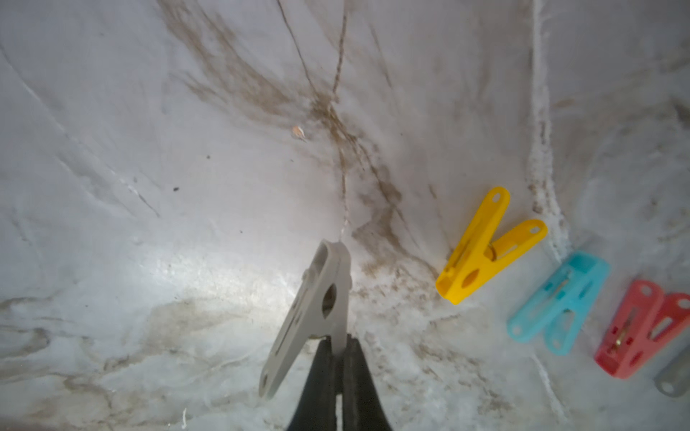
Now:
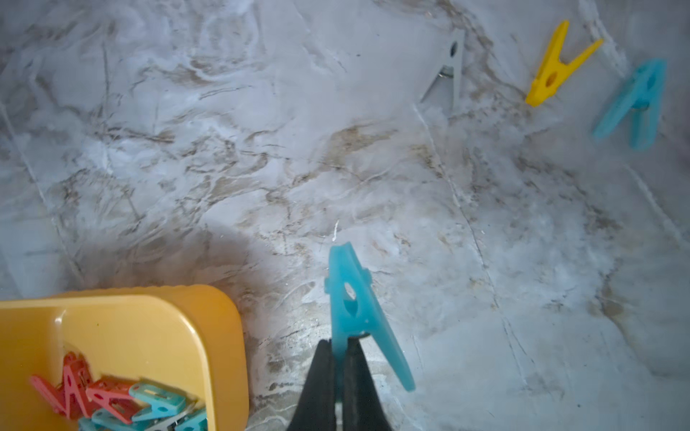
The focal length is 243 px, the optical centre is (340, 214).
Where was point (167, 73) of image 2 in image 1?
out of view
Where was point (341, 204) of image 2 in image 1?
[187, 391]
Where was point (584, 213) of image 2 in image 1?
[480, 397]
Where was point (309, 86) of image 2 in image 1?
[94, 233]
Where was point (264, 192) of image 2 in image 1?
[59, 378]
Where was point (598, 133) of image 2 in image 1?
[512, 328]
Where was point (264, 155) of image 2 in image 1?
[41, 332]
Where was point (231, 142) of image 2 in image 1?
out of view
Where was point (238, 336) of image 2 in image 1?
out of view
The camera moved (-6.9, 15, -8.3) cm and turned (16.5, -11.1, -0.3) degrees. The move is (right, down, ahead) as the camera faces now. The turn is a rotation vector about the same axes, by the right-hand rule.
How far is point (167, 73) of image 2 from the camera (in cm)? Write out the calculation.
Same point in image 1: out of view, so can't triangulate
Estimated depth ≈ 23.6 cm
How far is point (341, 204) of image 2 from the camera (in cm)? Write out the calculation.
Same point in image 1: (187, 391)
Lens distortion: small, but non-square pixels can throw off triangulation
Estimated depth ≈ 21.2 cm
